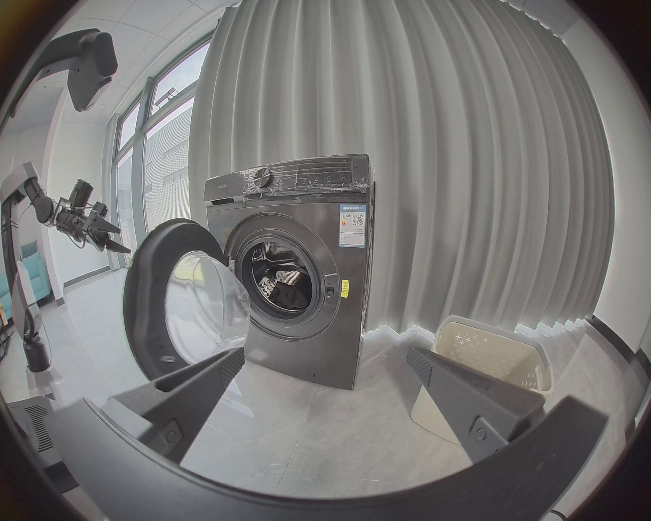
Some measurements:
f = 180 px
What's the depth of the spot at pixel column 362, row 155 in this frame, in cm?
39.3 centimeters
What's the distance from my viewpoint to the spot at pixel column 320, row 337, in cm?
57.0 centimeters
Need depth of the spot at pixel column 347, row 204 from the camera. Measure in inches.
17.0 inches
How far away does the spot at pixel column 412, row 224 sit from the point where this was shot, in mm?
787 millimeters
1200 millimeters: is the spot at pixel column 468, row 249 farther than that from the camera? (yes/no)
No
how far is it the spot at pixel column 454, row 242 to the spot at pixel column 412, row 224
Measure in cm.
23.8 centimeters
